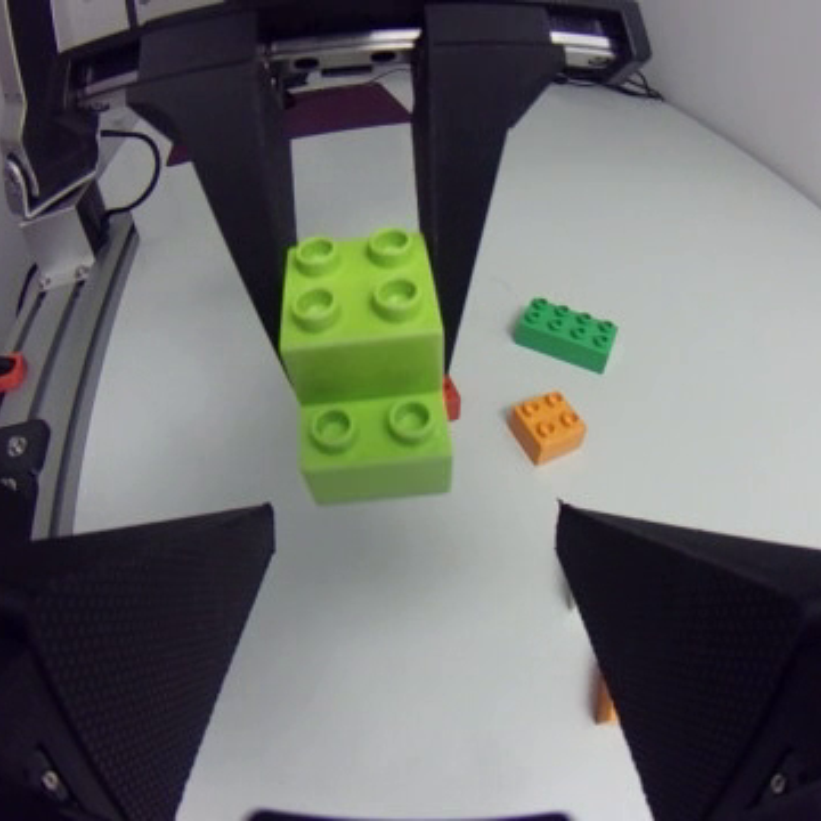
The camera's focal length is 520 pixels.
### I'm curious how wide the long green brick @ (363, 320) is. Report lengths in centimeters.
3.0 centimetres wide.

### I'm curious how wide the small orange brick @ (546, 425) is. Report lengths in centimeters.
3.4 centimetres wide.

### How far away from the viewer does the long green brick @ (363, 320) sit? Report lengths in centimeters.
Looks like 9.8 centimetres.

